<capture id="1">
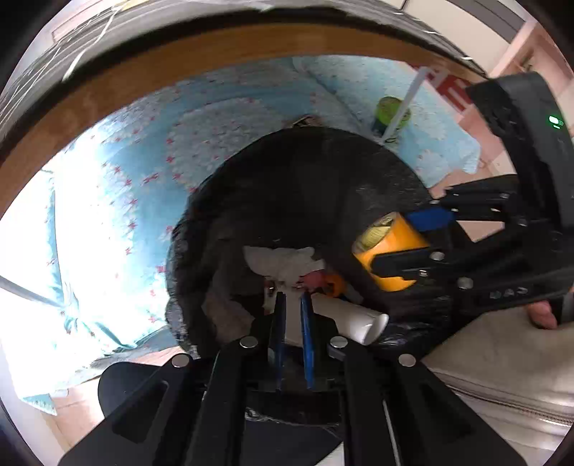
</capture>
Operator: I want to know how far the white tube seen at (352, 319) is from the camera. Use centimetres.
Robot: approximately 22.7 centimeters
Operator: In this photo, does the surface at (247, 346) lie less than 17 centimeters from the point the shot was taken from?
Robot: yes
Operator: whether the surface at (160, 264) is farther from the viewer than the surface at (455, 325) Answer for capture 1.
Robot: yes
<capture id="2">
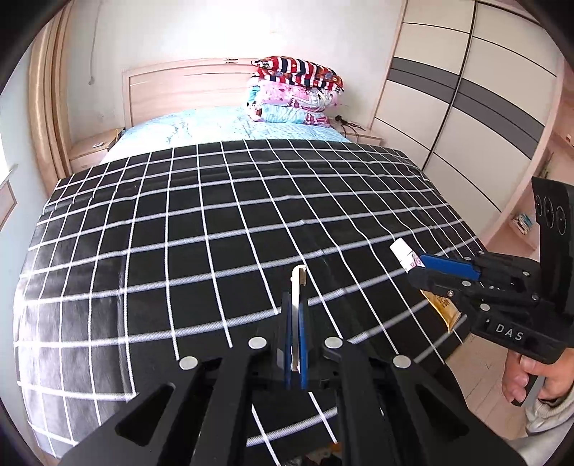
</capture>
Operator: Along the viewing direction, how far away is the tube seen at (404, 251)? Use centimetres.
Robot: approximately 16.7 centimeters
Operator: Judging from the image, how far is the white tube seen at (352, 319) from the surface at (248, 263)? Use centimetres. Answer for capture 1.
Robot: approximately 14.0 centimeters
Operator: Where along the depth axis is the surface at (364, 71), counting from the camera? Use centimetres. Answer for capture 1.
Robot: approximately 50.6 centimeters
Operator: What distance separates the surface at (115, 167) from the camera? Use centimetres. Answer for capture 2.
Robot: approximately 29.7 centimeters
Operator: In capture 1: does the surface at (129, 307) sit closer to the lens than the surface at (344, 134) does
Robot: no
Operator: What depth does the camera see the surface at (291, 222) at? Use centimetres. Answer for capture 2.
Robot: approximately 28.0 centimeters
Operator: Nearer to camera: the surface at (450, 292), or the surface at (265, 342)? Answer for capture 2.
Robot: the surface at (265, 342)
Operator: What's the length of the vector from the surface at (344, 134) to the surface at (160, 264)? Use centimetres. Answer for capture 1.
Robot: approximately 26.5 centimeters
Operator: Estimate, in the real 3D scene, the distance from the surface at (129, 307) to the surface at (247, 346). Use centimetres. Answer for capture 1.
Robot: approximately 26.8 centimeters
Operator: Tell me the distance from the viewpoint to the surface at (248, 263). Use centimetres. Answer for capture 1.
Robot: approximately 26.7 centimeters
